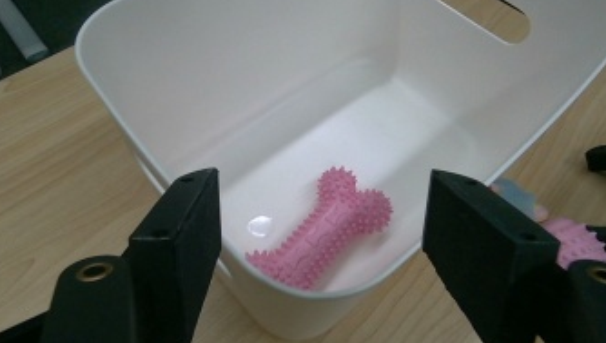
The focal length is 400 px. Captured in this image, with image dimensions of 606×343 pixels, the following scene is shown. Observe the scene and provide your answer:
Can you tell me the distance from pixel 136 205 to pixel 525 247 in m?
0.28

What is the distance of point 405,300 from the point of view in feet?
0.91

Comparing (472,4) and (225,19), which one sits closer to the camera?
(225,19)

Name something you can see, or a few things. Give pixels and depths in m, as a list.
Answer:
- pink spiky bone toy (323, 227): 0.266 m

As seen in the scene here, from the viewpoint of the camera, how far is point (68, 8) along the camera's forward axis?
136.6cm

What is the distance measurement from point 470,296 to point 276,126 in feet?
0.87

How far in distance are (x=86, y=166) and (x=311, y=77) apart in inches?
7.96

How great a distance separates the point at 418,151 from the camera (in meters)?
0.34

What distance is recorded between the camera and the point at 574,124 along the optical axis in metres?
0.37

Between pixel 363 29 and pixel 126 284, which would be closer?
pixel 126 284

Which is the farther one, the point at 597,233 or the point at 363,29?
the point at 363,29

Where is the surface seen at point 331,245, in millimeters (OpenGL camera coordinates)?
(19, -50, -265)

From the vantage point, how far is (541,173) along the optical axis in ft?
1.12

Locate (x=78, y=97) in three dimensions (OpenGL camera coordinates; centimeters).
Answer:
(-19.7, 6.6, -33.7)

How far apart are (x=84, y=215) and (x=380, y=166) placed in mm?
232

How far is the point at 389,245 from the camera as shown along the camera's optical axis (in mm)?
293

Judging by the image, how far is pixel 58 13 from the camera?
1.35 m

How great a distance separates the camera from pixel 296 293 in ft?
0.41
